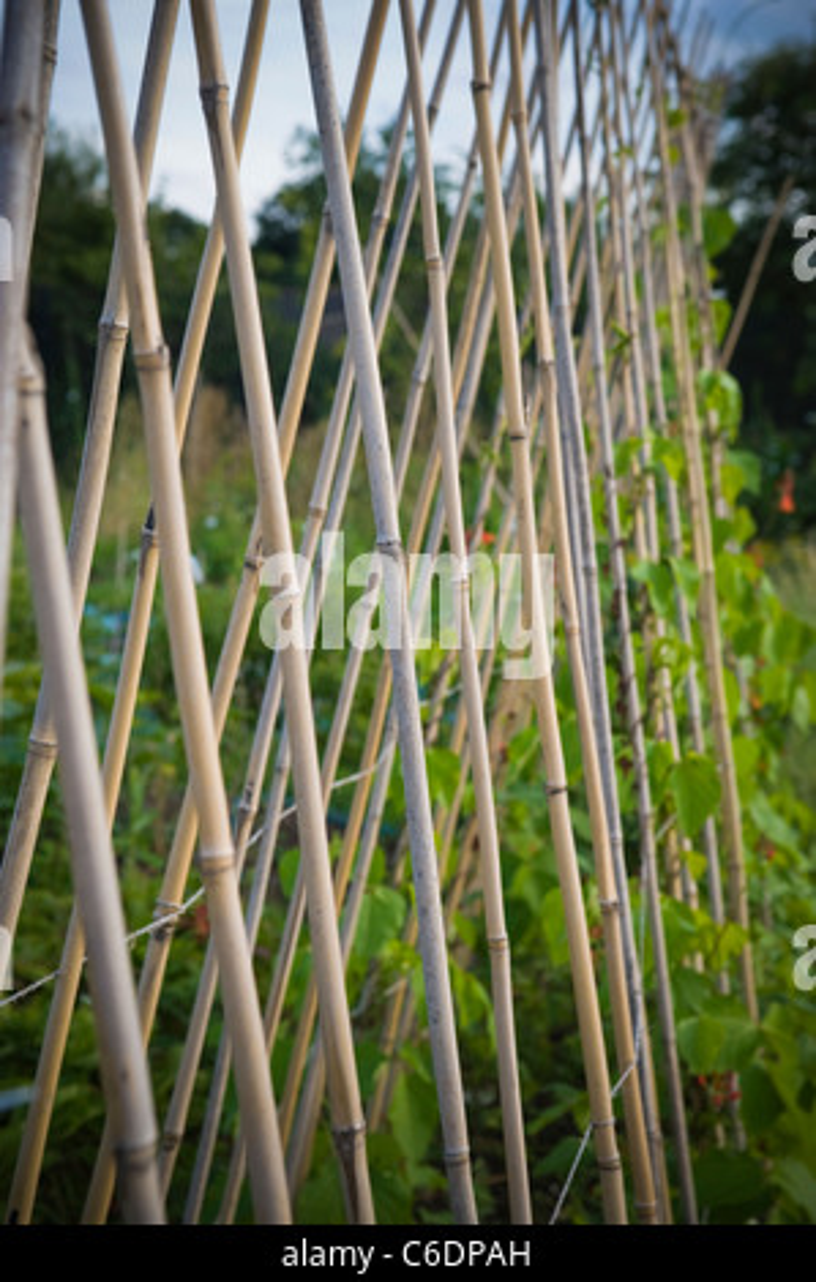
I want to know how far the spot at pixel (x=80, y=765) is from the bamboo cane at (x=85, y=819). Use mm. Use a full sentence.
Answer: Measured point to point, the spot at pixel (x=80, y=765) and the bamboo cane at (x=85, y=819) are 27 mm apart.
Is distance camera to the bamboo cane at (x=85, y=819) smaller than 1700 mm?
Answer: Yes
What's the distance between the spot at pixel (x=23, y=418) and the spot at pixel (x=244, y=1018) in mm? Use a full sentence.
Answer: The 3D distance between the spot at pixel (x=23, y=418) and the spot at pixel (x=244, y=1018) comes to 330 mm.
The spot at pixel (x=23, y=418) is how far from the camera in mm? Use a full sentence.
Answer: The spot at pixel (x=23, y=418) sits 802 mm from the camera.
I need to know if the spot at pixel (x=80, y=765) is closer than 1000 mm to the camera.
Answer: Yes
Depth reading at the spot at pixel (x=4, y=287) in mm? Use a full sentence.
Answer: From the viewpoint of this photo, the spot at pixel (x=4, y=287) is 820 mm away.
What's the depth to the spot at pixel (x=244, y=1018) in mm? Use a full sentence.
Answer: The spot at pixel (x=244, y=1018) has a depth from the camera of 880 mm.
